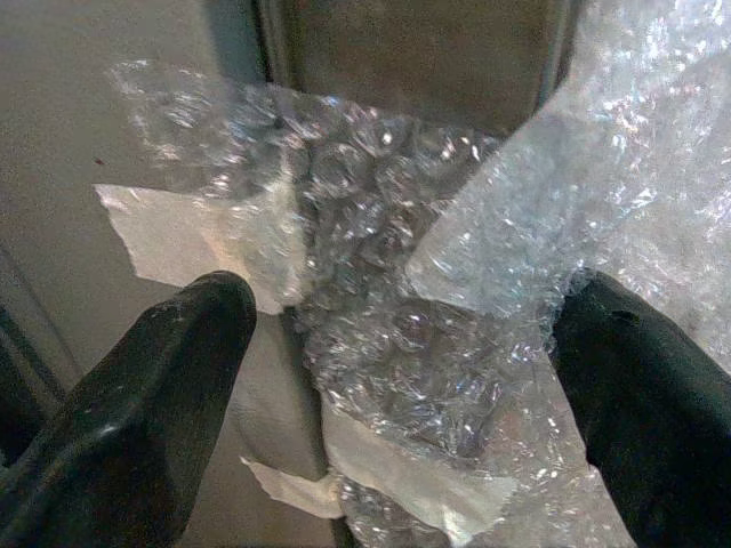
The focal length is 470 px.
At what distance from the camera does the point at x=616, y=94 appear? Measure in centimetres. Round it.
approximately 8 centimetres

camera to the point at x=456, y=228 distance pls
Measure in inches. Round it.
approximately 4 inches

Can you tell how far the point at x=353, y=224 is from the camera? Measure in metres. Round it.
approximately 0.11 metres

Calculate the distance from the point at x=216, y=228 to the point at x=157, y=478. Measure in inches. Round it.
approximately 3 inches

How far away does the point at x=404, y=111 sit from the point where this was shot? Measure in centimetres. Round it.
approximately 9 centimetres

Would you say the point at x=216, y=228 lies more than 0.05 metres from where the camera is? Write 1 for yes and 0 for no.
1

